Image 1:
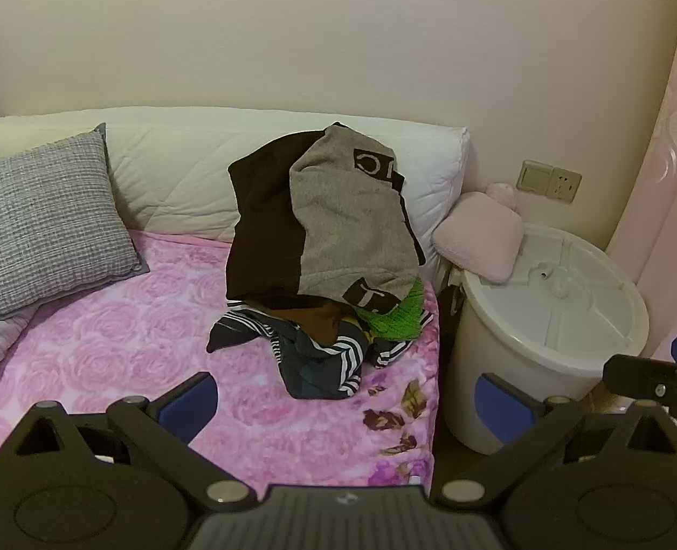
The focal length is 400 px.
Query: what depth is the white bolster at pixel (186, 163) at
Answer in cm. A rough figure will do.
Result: 84cm
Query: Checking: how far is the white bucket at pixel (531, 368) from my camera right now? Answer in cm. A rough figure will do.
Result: 72cm
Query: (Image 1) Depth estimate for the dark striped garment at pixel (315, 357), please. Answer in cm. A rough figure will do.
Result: 61cm
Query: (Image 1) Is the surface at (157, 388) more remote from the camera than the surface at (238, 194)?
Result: nope
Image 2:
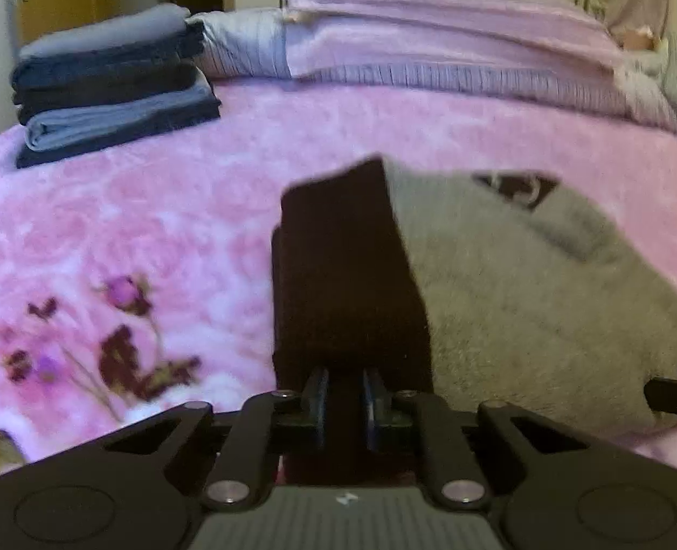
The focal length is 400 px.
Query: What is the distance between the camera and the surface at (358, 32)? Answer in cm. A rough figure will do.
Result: 66cm
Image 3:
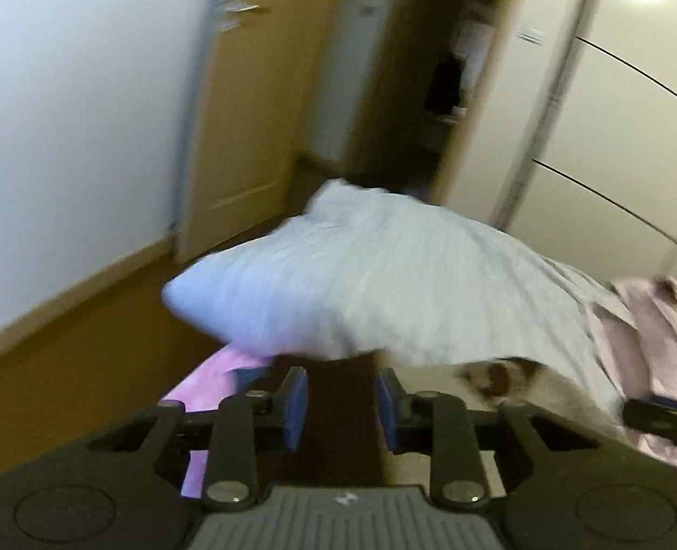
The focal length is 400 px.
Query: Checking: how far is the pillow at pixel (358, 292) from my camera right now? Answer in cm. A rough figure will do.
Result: 52cm
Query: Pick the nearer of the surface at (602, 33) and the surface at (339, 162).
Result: the surface at (602, 33)
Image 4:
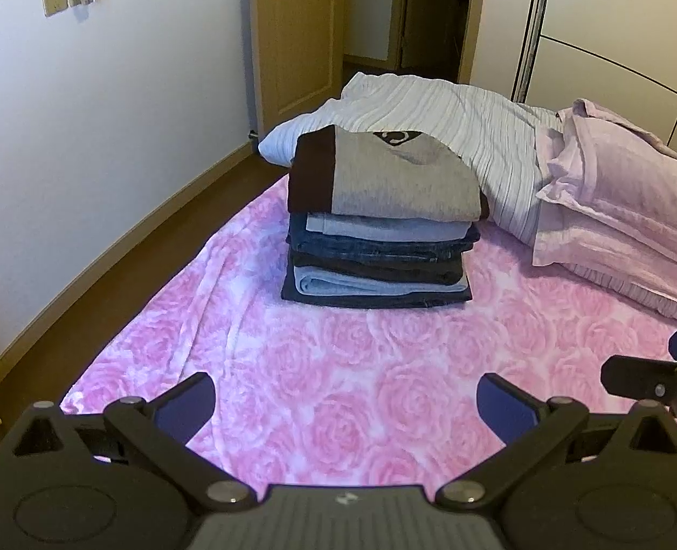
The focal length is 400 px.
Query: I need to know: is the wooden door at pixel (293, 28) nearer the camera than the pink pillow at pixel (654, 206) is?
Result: nope
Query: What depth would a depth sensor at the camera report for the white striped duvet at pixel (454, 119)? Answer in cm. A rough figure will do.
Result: 98cm
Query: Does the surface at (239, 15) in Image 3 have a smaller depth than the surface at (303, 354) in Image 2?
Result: nope
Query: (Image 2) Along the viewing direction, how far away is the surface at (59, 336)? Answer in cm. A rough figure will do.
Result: 21cm
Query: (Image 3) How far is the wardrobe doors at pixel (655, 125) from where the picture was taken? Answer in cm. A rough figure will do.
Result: 134cm
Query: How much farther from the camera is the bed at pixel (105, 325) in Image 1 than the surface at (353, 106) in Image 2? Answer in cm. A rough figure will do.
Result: 10cm
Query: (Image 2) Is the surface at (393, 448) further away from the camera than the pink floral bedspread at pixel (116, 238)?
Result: nope
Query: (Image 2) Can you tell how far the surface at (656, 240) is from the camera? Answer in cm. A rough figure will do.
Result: 35cm
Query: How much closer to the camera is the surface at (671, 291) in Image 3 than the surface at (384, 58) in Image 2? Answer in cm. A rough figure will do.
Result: 15cm
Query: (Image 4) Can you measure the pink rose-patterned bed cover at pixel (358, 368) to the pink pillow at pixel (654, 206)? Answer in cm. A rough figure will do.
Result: 65cm
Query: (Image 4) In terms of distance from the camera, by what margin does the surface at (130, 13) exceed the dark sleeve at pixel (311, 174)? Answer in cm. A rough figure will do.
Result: 49cm
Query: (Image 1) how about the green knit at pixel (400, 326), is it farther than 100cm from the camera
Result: nope
